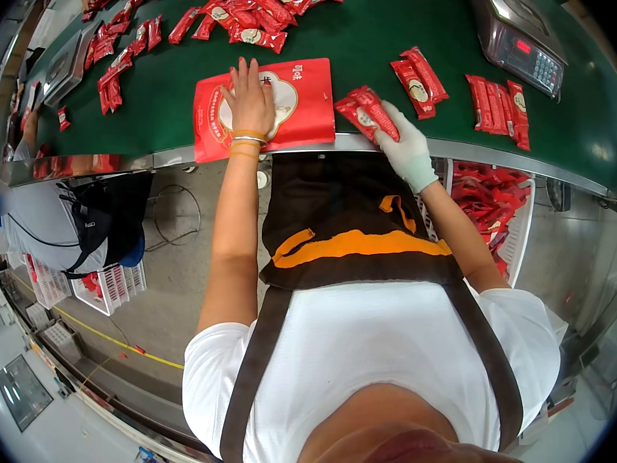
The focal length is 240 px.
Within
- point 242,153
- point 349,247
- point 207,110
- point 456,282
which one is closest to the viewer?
point 456,282

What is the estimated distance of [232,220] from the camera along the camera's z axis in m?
0.37

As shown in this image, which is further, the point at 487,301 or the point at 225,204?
the point at 225,204

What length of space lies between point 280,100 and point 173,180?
3.320 feet

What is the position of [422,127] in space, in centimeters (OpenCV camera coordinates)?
(23.4, -21.0, 40.6)

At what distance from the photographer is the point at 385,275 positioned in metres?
0.22

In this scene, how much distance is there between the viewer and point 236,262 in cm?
35.1

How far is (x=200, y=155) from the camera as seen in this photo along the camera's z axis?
1.462ft

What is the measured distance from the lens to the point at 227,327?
0.26m

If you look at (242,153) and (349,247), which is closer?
(349,247)

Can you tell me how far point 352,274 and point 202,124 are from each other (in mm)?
420

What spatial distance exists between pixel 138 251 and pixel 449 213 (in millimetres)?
1020

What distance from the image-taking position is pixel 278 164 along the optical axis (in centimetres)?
59.5

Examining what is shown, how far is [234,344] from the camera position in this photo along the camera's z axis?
235mm

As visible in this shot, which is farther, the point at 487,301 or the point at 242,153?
the point at 242,153

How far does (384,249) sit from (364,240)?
27 millimetres

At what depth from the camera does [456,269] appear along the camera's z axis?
0.21m

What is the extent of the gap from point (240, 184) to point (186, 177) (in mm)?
935

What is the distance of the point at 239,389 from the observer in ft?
0.59

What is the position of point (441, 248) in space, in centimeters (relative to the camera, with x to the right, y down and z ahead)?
(15.3, 1.9, 24.1)

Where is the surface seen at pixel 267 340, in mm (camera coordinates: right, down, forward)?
(-38, 105, 209)

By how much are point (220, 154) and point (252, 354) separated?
1.286 feet

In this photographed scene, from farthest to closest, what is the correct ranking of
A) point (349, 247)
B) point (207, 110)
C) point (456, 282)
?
1. point (207, 110)
2. point (349, 247)
3. point (456, 282)
